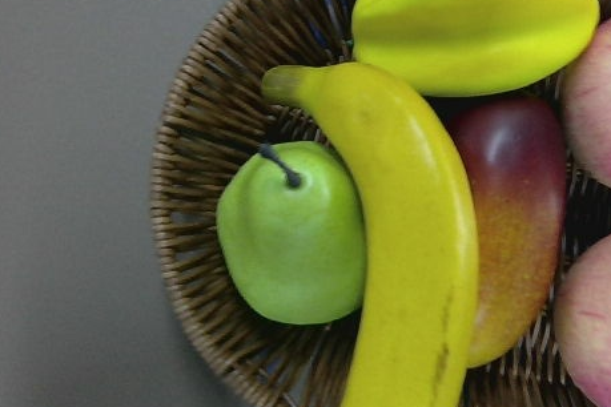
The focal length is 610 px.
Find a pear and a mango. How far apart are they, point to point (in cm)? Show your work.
Pear: at (292, 244), depth ≈ 20.0 cm
Mango: at (513, 210), depth ≈ 21.3 cm
Offset in the image plane ≈ 7.6 cm
Depth offset = 21.3 - 20.0 = 1.3 cm
Straight-line distance = √(offset in the image plane² + depth offset²) = √(7.6² + 1.3²) = 7.7 cm
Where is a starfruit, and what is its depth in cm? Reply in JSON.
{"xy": [475, 16], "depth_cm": 21.9}
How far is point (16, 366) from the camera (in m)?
0.263
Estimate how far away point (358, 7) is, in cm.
23.5
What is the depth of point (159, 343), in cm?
27.0
